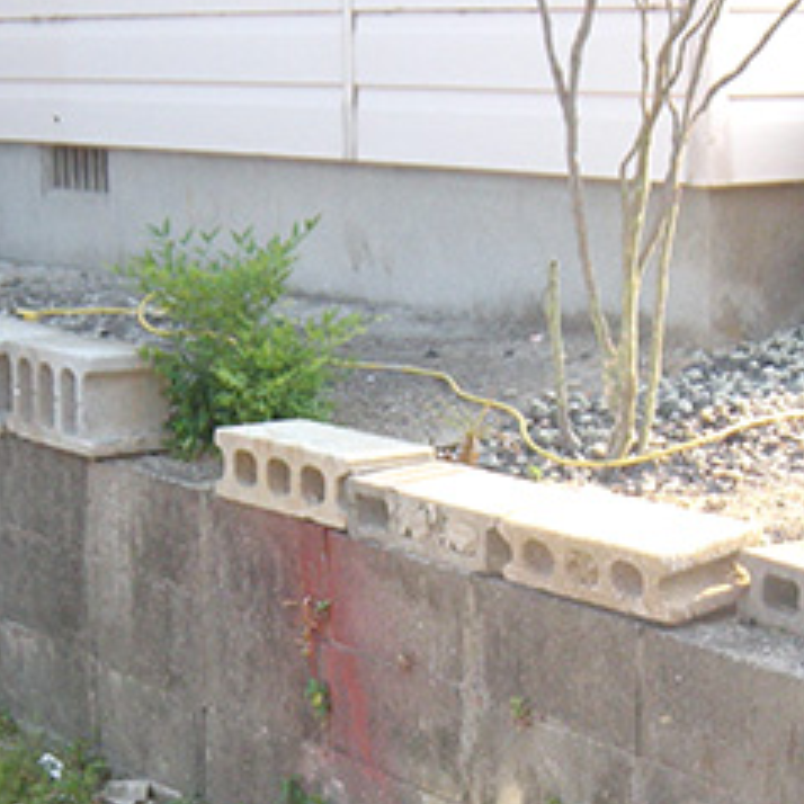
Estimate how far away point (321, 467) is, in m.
4.322
